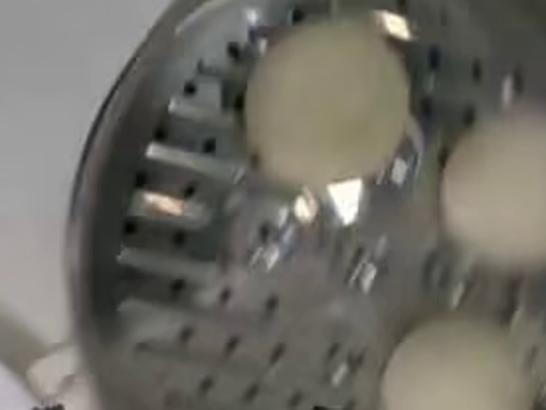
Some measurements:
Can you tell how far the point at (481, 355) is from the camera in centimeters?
34.7 cm.
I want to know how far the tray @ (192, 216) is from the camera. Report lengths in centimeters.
31.2 cm.
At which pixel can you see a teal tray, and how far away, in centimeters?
I can't see the teal tray here.
